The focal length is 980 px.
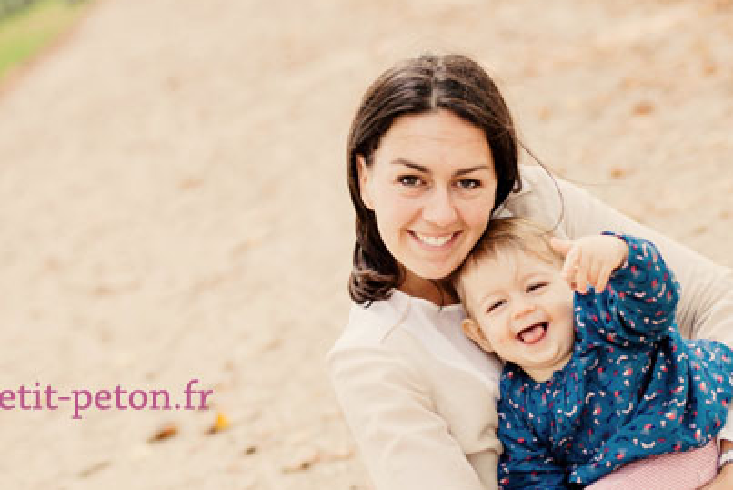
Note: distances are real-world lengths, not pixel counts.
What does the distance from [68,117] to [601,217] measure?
14.3 meters

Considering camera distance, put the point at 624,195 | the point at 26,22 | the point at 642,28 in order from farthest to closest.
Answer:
the point at 26,22, the point at 642,28, the point at 624,195

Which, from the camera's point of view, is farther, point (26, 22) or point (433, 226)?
point (26, 22)

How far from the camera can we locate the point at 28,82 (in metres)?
21.6

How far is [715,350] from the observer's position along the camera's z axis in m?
2.60

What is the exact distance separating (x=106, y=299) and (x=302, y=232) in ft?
5.31

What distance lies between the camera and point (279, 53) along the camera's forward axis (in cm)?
1574

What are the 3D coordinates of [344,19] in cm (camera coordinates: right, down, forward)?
(-34, -383, 1715)

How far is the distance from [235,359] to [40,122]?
1122 centimetres

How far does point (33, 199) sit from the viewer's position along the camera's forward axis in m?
11.8

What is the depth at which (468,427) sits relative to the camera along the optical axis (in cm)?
246

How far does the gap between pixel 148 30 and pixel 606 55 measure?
652 inches

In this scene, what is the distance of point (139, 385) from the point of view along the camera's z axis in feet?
20.9

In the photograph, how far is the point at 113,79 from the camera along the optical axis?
18.4 m

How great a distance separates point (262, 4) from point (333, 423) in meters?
18.8

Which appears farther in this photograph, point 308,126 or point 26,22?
point 26,22

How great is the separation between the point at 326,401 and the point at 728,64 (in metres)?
5.06

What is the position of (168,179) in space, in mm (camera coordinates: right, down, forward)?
(-2082, -685, 10821)

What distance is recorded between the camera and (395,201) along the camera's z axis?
8.55 feet

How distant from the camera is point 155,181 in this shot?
1092 cm

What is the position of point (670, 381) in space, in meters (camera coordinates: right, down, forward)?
(0.79, 0.35, 2.47)

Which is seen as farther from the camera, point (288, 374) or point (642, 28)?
point (642, 28)

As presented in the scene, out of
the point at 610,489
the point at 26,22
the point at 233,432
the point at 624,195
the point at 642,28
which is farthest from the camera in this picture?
the point at 26,22
